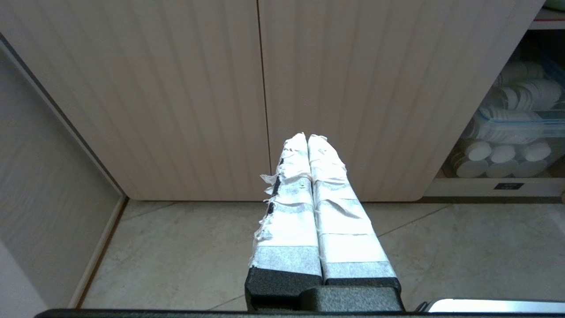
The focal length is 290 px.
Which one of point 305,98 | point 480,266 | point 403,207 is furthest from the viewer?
point 403,207

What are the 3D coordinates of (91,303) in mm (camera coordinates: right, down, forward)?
(-485, 356, 717)

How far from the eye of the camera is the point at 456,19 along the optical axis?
44.3cm

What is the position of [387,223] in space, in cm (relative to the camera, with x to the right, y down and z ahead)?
(30.9, 18.0, 84.8)

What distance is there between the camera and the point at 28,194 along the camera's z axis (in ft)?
1.896

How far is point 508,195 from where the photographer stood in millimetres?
828

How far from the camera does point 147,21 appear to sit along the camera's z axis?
451mm

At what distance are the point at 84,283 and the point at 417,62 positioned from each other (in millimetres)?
912

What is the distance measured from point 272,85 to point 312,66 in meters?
0.084

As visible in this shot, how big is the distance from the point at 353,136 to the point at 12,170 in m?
0.688

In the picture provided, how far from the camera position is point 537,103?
771 millimetres

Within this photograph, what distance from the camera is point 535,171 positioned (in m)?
0.810

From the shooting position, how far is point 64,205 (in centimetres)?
66.7

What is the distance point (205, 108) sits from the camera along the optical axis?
1.911 feet

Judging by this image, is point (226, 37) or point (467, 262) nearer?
point (226, 37)

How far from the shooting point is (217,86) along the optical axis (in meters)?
0.542

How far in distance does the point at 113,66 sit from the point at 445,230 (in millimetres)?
918

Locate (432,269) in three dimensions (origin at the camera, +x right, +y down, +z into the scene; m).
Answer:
(0.395, 0.283, 0.756)

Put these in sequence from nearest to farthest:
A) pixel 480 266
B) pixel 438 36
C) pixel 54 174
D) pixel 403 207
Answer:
pixel 438 36 < pixel 54 174 < pixel 480 266 < pixel 403 207

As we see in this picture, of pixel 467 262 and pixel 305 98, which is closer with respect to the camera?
pixel 305 98

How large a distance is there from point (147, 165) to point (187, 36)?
38.7cm

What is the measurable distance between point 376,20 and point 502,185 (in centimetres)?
66.3

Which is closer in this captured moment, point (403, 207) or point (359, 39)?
point (359, 39)
